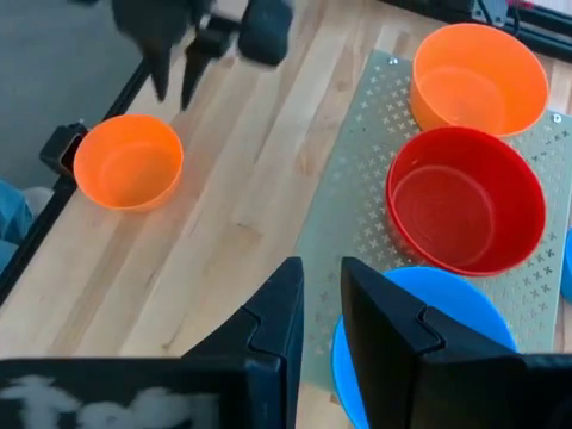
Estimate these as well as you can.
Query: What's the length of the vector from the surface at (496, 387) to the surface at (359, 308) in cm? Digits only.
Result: 4.8
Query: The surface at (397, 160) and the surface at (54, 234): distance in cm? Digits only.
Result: 38.9
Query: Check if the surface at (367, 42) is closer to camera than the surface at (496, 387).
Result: nope
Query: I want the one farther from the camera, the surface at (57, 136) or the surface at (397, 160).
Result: surface at (57, 136)
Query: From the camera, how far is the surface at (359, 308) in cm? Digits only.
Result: 8.8
